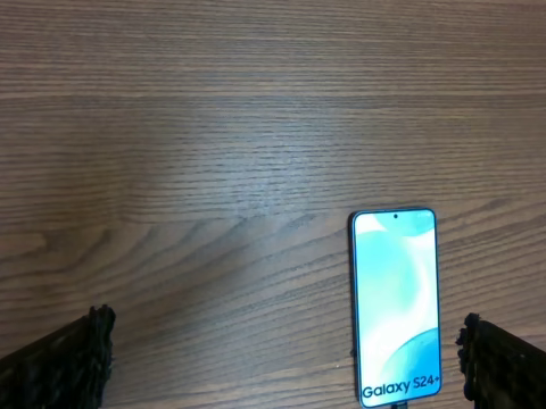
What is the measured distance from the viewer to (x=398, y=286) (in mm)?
293

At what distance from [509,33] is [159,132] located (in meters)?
0.321

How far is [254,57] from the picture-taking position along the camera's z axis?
278 millimetres

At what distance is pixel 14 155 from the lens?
0.245 m

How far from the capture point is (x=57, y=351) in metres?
0.076

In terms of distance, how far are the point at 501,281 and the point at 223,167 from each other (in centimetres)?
26.7

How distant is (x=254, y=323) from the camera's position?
0.910 feet

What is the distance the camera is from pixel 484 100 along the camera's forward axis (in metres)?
0.321

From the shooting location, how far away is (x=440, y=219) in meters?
0.311

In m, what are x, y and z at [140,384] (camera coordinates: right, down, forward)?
(-0.092, 0.126, 0.261)

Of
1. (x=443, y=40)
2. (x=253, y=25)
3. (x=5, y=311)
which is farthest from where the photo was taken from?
(x=443, y=40)

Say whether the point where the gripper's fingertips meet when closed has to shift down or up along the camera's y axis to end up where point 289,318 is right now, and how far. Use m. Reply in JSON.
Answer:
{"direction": "down", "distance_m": 0.054}

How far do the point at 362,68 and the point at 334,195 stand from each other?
0.106 meters

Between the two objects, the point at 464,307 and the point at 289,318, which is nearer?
the point at 289,318

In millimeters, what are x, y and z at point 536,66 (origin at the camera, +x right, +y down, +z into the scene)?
(248, -130, 333)

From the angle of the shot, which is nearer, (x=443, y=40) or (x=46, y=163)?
(x=46, y=163)

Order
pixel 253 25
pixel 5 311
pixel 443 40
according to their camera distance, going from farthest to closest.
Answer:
pixel 443 40, pixel 253 25, pixel 5 311

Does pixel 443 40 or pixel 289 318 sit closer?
pixel 289 318

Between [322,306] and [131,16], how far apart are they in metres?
0.253

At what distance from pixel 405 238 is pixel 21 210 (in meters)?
0.276

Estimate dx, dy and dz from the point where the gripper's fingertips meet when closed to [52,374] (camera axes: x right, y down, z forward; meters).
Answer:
(-0.048, 0.000, -0.020)

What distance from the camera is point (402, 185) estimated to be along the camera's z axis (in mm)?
303

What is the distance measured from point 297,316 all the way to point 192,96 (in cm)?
18.2

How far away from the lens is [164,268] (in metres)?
0.264

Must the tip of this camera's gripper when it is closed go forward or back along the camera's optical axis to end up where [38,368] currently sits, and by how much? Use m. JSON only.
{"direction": "back", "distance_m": 0.024}

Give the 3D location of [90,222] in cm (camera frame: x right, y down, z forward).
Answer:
(-12.3, 1.2, 25.4)

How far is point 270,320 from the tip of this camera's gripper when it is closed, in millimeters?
193
